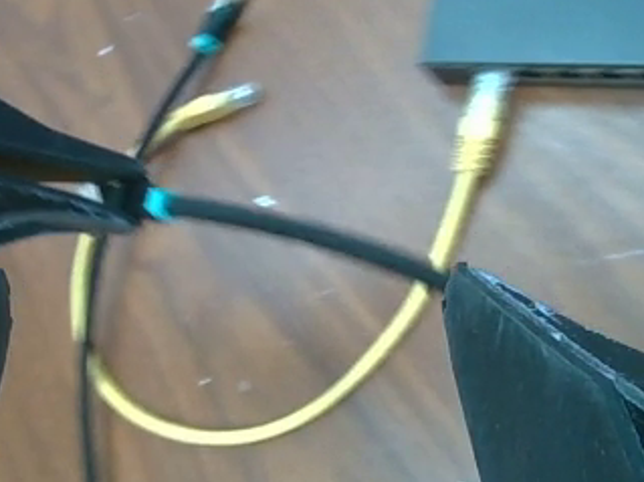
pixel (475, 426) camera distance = 0.136 m
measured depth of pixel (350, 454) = 0.335 m
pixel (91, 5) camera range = 0.460 m
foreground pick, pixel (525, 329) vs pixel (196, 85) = pixel (525, 329)
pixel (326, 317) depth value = 0.352 m
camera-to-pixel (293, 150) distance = 0.376 m
